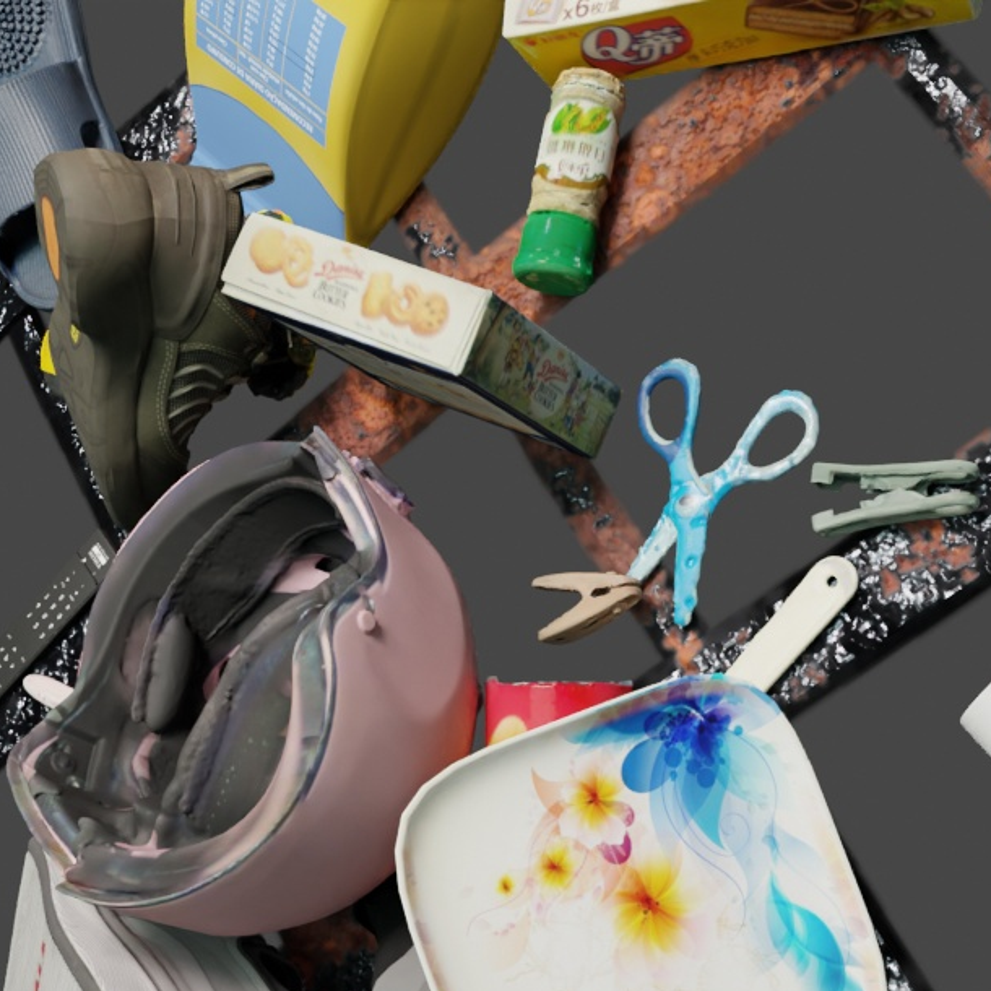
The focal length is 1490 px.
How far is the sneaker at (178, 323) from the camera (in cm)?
79.2
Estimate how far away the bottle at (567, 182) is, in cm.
76.4
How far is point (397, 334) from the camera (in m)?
0.698
